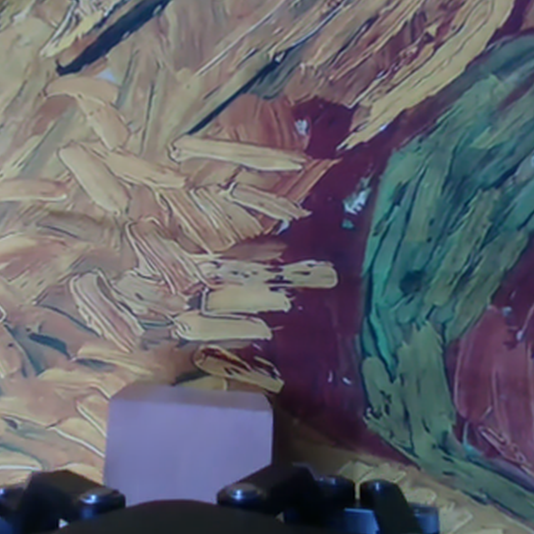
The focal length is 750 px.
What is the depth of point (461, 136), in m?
0.33
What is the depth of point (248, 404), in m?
0.28
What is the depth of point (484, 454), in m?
0.32
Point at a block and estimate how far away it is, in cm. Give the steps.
Pixel: (188, 441)
Endpoints: (107, 444), (272, 444)
Size in pixels = 272 - 107 = 165 px
Actual size ≈ 5.8 cm
Depth = focal length * actual size / size in pixels = 750 * 5.8 / 165 = 26.4 cm
